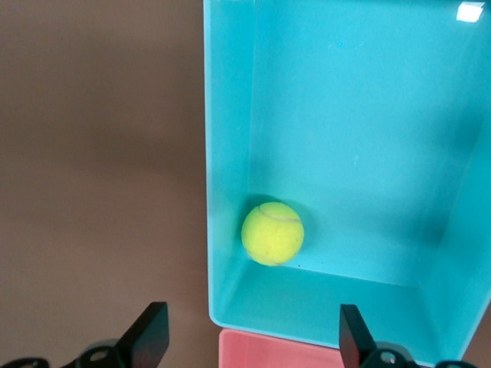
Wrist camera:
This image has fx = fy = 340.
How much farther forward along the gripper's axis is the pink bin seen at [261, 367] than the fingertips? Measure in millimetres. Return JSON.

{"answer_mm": 310}

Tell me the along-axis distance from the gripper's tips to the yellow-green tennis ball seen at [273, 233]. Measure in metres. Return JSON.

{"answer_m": 0.160}

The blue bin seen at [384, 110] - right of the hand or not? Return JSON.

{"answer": true}

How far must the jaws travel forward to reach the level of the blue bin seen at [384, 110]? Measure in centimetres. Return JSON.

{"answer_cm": 15.7}

